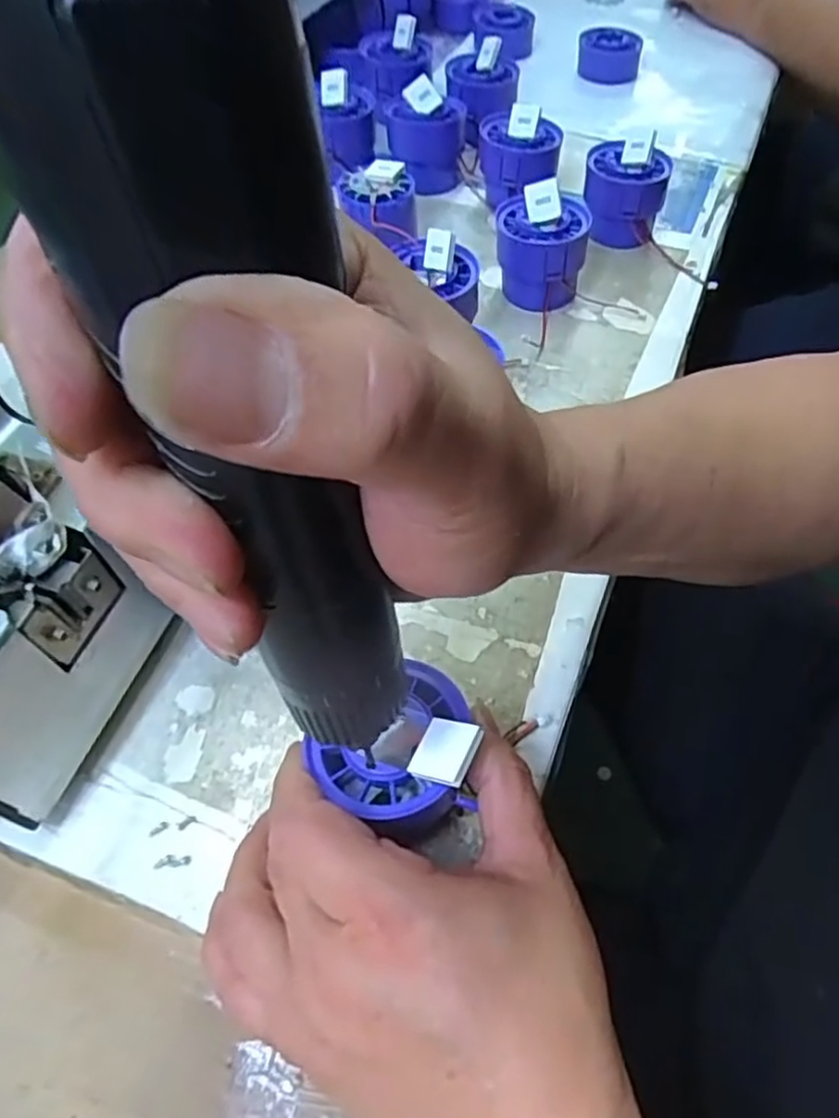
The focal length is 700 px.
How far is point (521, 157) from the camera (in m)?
0.46
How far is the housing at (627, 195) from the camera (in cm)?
47.1
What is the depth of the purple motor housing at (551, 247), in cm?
43.0
